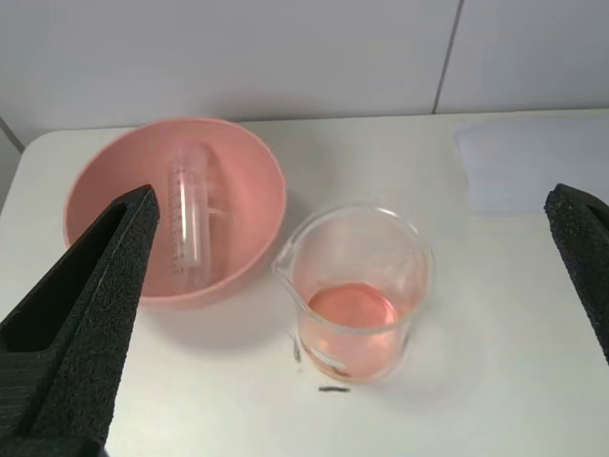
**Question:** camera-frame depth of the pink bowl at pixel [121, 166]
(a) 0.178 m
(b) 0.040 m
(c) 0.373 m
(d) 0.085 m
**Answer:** c

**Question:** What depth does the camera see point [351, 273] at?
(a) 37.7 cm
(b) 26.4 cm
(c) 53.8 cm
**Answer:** a

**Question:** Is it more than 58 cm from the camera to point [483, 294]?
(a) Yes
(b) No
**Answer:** b

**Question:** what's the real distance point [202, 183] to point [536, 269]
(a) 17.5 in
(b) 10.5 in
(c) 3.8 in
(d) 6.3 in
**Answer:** b

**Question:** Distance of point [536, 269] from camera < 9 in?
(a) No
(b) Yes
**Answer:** a

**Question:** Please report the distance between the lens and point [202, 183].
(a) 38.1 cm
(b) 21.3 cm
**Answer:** a

